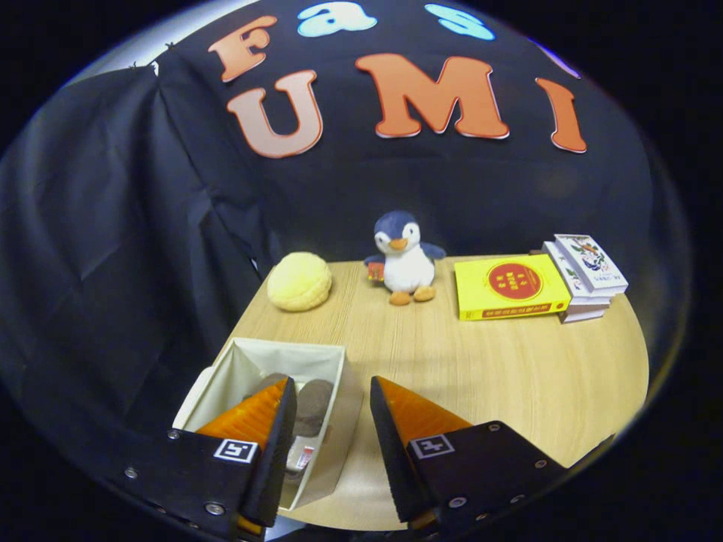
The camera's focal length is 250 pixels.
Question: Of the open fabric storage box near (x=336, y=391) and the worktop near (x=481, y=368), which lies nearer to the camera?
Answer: the open fabric storage box

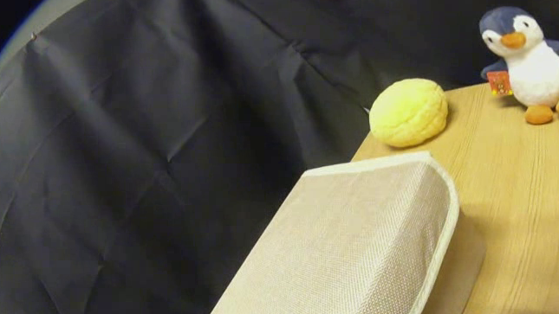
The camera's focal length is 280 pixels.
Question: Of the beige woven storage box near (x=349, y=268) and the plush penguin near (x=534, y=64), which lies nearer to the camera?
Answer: the beige woven storage box

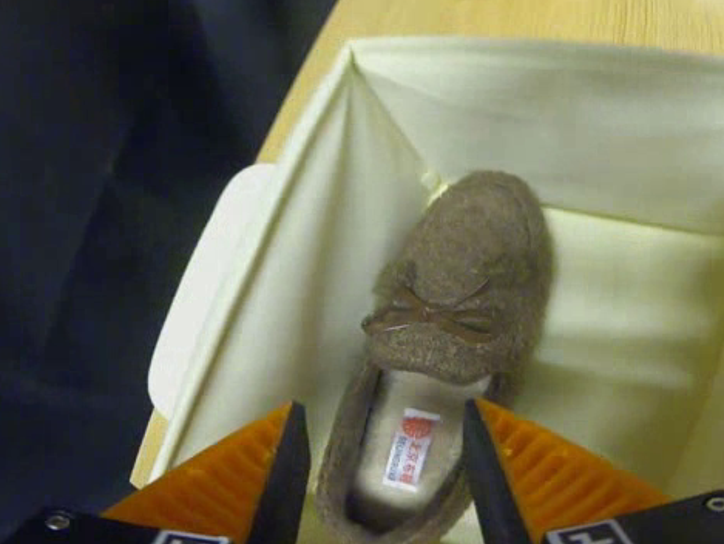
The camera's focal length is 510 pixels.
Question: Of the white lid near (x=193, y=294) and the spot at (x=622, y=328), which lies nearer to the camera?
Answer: the spot at (x=622, y=328)

